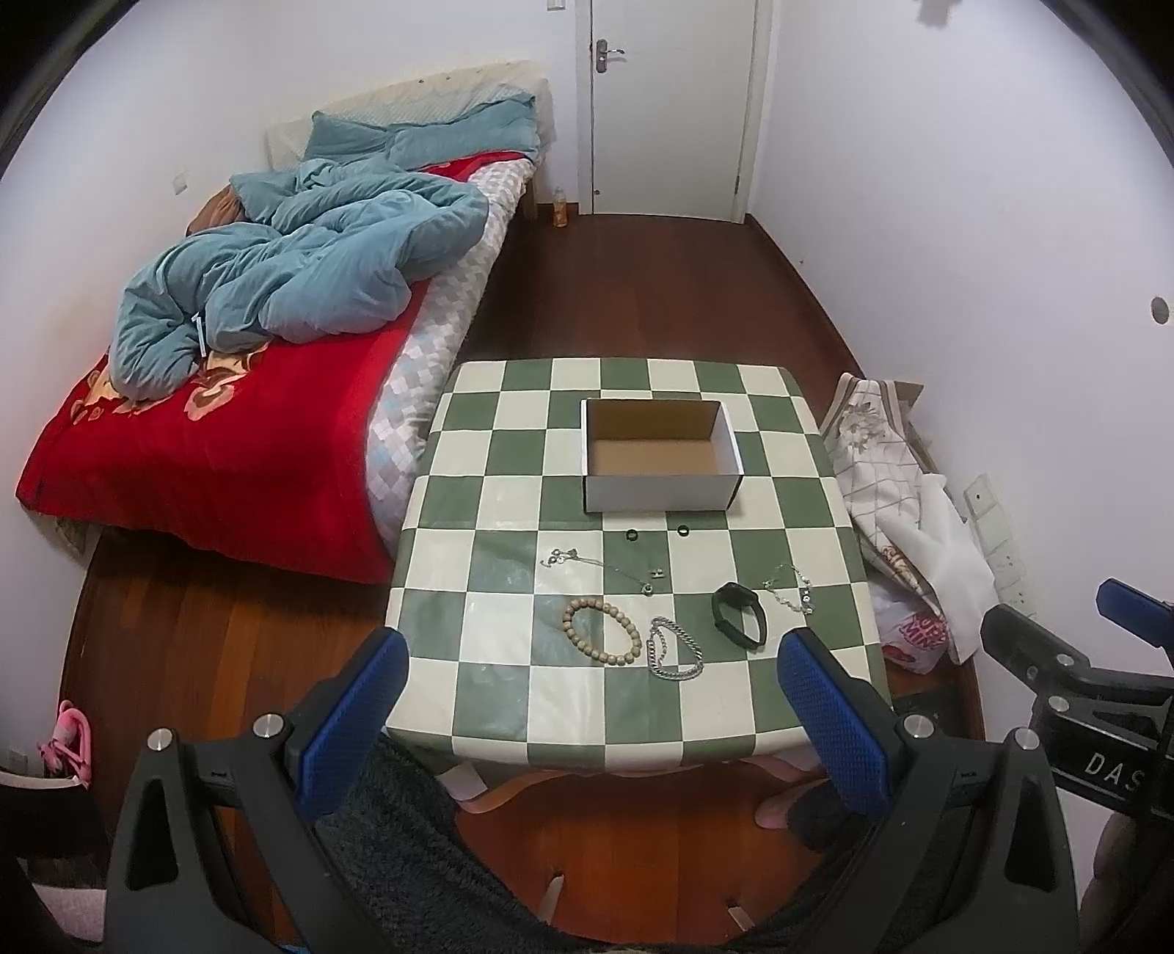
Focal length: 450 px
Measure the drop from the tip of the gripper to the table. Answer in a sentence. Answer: The fingertips are 33.6 cm off the table.
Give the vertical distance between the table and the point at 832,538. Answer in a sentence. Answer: Measured up from the table, the point at 832,538 is at 0.0 cm.
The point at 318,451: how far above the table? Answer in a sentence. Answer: Measured up from the table, the point at 318,451 is at 2.9 cm.
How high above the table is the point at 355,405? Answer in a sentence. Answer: Measured up from the table, the point at 355,405 is at 5.1 cm.
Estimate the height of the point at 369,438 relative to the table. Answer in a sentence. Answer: The point at 369,438 is 2.3 cm above the table.
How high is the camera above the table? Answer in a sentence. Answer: The camera is 46.4 cm above the table.
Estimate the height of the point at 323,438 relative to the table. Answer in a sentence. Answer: The point at 323,438 is 4.3 cm above the table.
